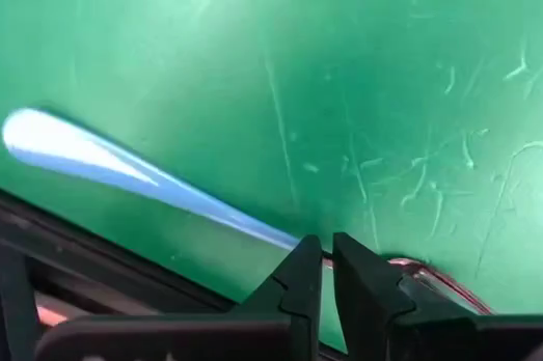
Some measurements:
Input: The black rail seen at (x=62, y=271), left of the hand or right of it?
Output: left
